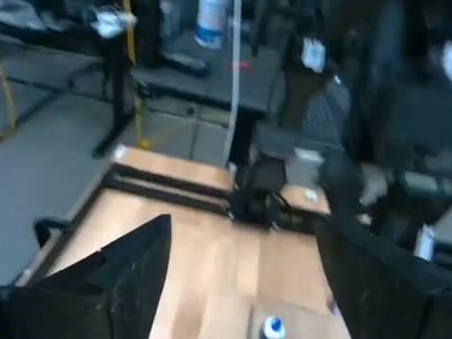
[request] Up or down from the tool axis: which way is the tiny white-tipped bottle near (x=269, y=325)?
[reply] down
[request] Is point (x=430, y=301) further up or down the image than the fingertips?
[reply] down
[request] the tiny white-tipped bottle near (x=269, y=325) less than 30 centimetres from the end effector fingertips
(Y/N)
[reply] N
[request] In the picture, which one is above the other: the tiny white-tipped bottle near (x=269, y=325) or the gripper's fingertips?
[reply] the gripper's fingertips
